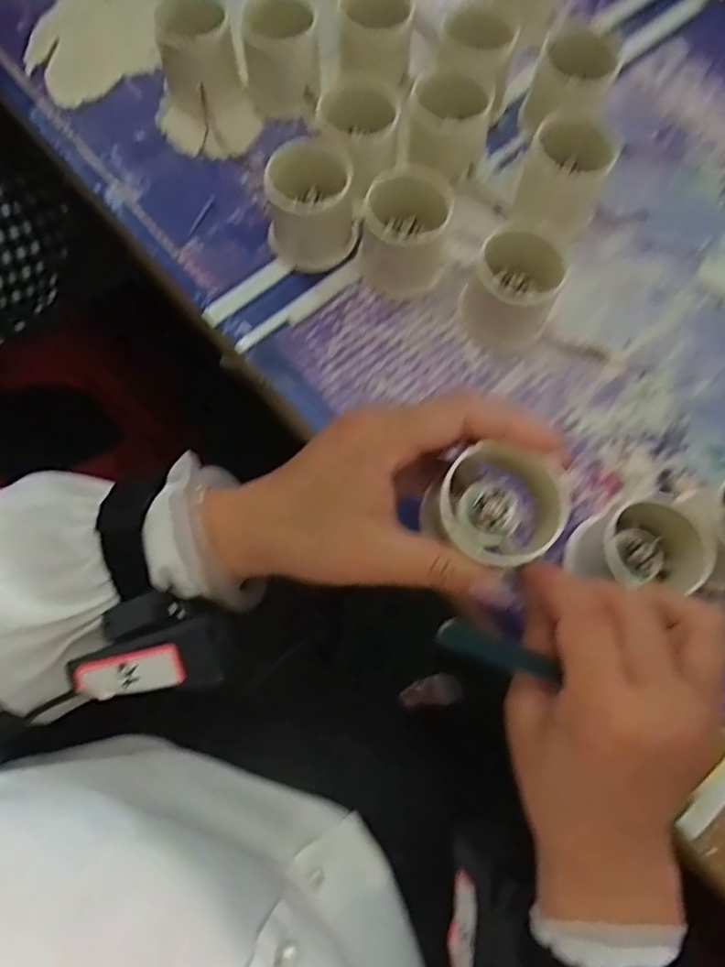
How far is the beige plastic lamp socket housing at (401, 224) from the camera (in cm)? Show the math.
Endpoints: (417, 165), (394, 300)
Real size ~ 8.2 cm
Apparent size = sqrt((417 - 394)**2 + (300 - 165)**2) = 137 px
Focal length ~ 620 px
Distance from the camera = focal length * real size / apparent size = 620 * 8.2 / 137 = 37.1 cm
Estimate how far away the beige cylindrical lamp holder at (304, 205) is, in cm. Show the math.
Endpoints: (305, 136), (315, 274)
Real size ~ 8.6 cm
Apparent size = sqrt((315 - 305)**2 + (274 - 136)**2) = 138 px
Distance from the camera = focal length * real size / apparent size = 620 * 8.6 / 138 = 38.6 cm
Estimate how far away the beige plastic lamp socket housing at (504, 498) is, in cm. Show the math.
Endpoints: (445, 472), (559, 537)
Real size ~ 5.7 cm
Apparent size = sqrt((559 - 445)**2 + (537 - 472)**2) = 131 px
Distance from the camera = focal length * real size / apparent size = 620 * 5.7 / 131 = 27.0 cm
